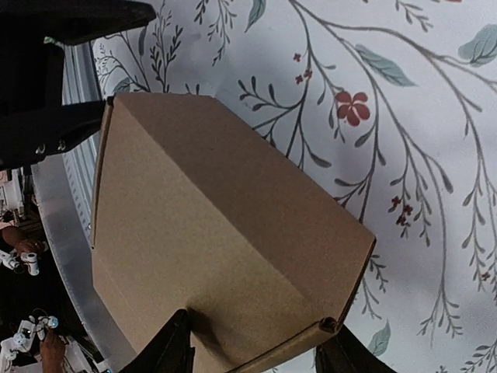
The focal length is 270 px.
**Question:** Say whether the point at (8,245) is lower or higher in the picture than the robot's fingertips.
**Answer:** higher

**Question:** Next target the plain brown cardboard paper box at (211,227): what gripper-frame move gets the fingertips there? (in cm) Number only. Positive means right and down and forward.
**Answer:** [-1.2, -4.3, 0.2]

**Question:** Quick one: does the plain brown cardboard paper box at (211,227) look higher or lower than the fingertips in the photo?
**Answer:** higher

